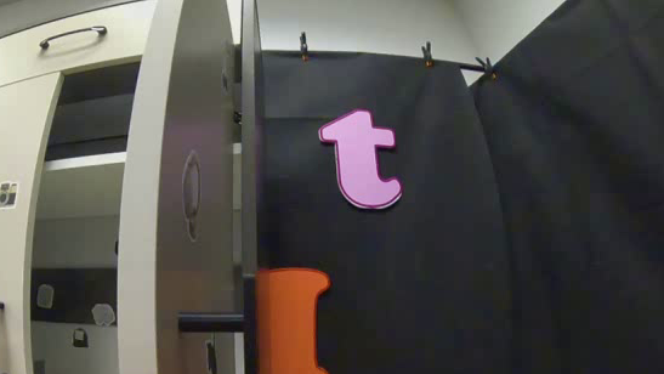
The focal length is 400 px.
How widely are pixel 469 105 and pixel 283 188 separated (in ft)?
2.142

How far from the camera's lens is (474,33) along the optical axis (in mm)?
1945

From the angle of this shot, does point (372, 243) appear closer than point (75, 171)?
No

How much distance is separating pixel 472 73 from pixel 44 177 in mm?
1274

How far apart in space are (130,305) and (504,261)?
954 millimetres

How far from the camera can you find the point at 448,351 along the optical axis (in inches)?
31.31

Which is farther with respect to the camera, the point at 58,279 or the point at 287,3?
the point at 287,3

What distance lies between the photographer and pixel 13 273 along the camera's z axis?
25.7 centimetres

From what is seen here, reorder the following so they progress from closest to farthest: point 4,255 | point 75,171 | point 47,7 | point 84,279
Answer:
point 4,255 → point 75,171 → point 84,279 → point 47,7

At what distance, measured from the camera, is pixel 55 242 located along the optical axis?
0.596m

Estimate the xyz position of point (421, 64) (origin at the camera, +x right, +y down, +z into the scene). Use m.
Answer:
(0.294, -0.443, 1.165)

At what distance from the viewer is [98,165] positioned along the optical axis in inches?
16.30

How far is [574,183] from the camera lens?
2.691 ft

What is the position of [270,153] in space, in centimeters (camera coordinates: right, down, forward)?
(-14.4, -9.2, 91.8)

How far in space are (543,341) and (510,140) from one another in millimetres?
609

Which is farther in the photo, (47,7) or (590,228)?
(47,7)

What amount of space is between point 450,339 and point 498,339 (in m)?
0.134

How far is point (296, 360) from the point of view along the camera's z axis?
2.388 ft

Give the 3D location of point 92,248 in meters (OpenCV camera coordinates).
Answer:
(-0.435, 0.115, 0.605)

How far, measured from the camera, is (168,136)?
0.517 ft

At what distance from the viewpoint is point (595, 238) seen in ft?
2.408

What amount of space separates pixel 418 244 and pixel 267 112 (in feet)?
1.705

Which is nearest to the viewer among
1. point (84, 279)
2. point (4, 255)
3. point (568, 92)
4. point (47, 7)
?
point (4, 255)
